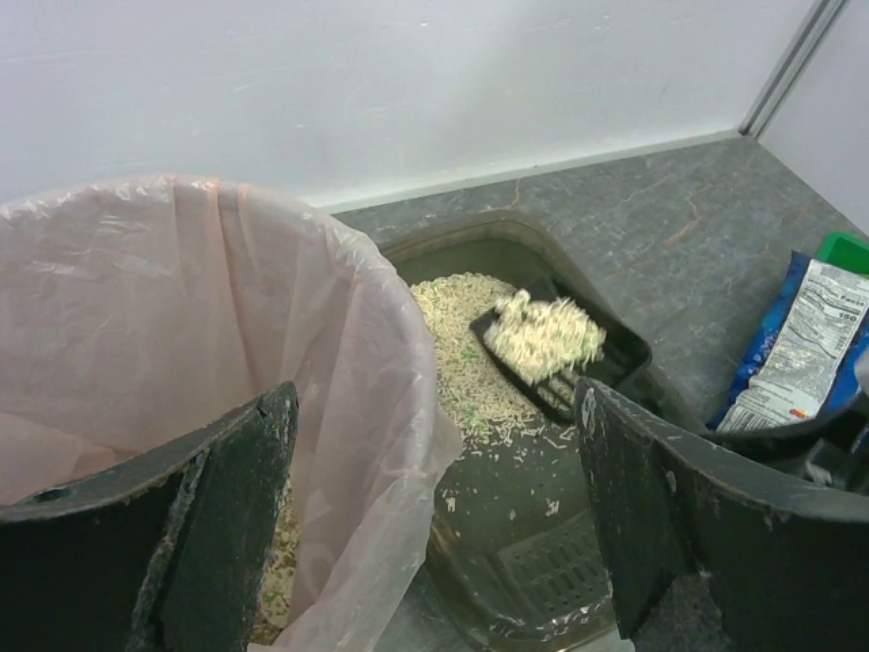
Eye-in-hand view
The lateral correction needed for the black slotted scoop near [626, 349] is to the right.
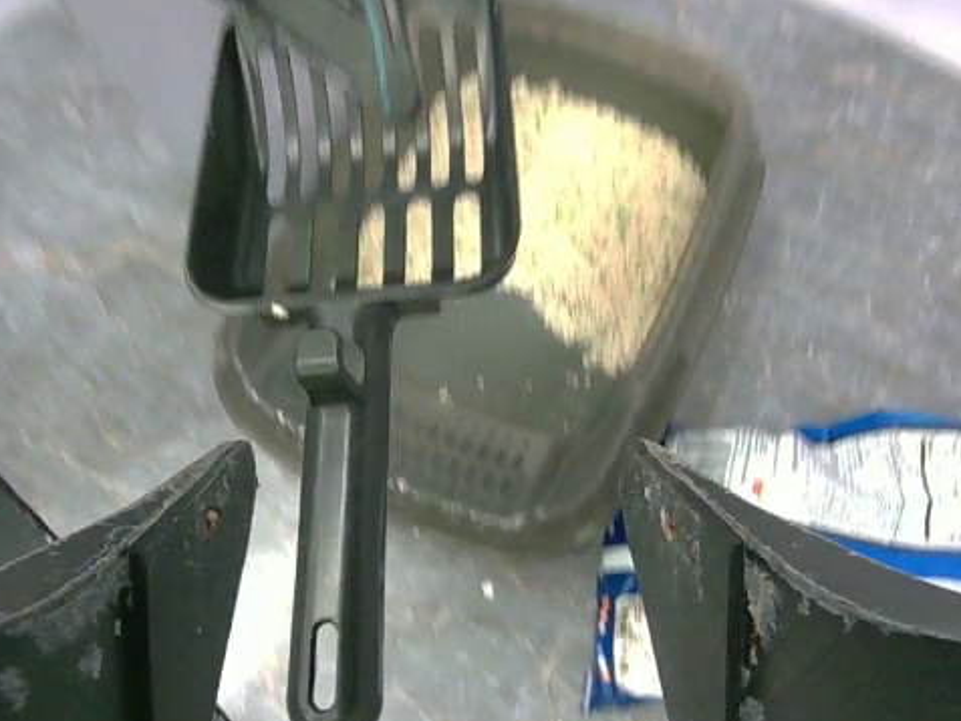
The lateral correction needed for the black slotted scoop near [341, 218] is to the left.
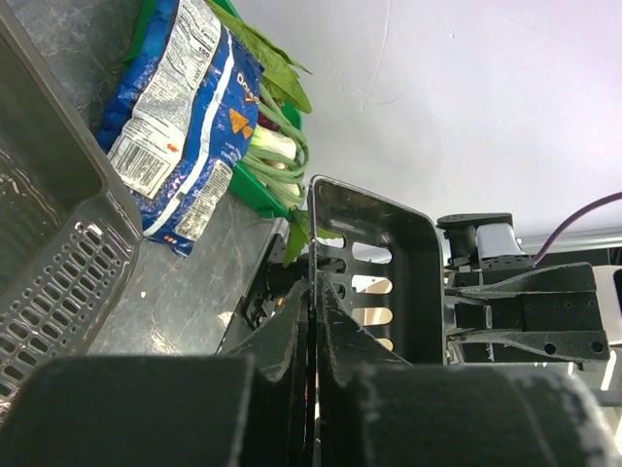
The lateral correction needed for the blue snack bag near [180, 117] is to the left.
